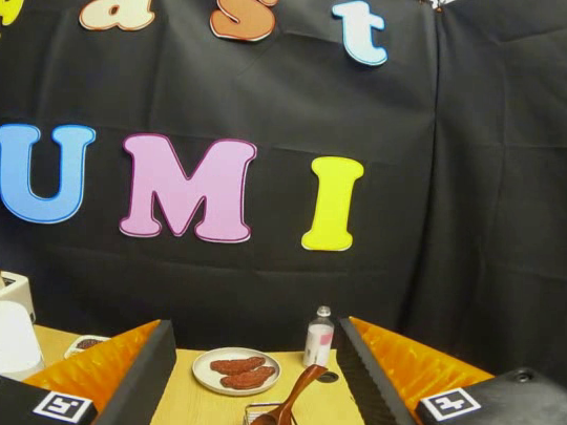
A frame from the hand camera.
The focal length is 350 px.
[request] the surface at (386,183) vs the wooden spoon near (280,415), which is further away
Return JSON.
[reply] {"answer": "surface at (386,183)"}
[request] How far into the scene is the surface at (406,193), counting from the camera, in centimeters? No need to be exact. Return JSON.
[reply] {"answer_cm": 104}
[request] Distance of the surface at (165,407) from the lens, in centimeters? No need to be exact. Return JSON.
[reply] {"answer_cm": 53}
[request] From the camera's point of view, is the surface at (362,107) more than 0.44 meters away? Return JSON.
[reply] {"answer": true}
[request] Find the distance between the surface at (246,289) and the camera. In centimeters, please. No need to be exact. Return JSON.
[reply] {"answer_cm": 94}
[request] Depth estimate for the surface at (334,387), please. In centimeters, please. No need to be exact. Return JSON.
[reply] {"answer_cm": 65}
